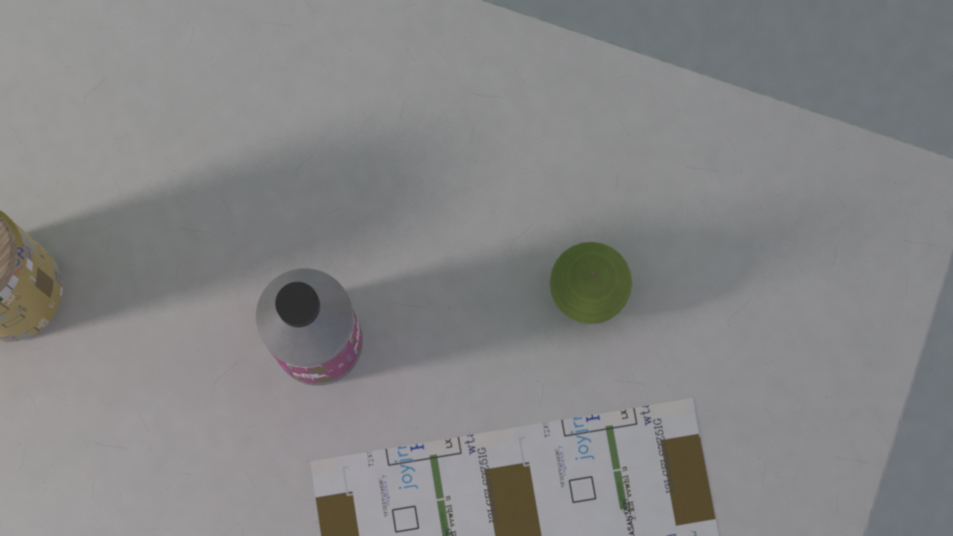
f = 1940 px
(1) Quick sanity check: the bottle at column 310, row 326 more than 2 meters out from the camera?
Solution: No.
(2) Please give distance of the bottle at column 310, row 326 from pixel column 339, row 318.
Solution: 0.03 meters.
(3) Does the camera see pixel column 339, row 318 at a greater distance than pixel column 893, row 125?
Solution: No.
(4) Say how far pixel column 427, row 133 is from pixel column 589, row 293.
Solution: 0.19 meters.
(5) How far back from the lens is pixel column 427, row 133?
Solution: 1.53 meters.
